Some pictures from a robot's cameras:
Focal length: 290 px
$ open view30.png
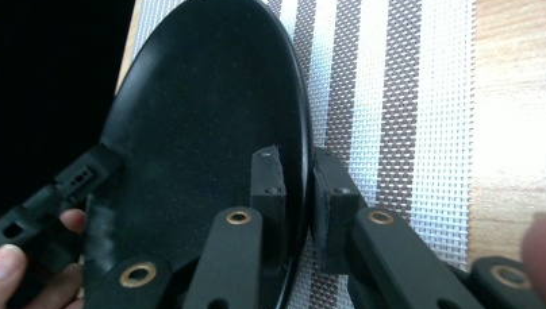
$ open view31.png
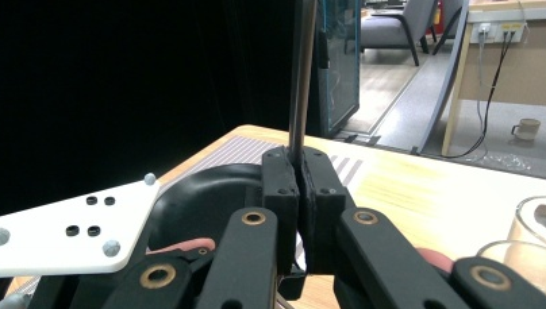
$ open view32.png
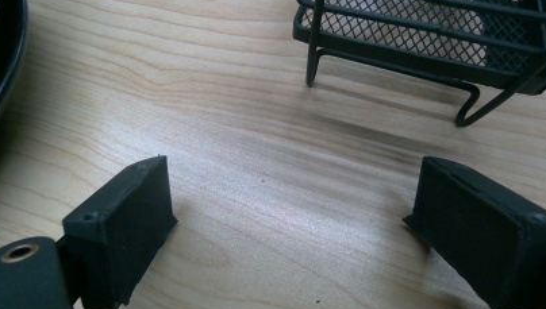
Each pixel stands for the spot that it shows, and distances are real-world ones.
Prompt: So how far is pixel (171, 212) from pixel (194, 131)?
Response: 34 mm

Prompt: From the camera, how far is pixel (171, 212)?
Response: 98 mm

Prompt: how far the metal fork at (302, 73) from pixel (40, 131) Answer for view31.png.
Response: 1100 mm

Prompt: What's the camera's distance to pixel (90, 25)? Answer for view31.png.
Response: 965 mm

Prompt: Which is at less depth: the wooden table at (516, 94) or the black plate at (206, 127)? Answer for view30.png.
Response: the wooden table

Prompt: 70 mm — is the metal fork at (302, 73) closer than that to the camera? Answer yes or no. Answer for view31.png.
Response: no

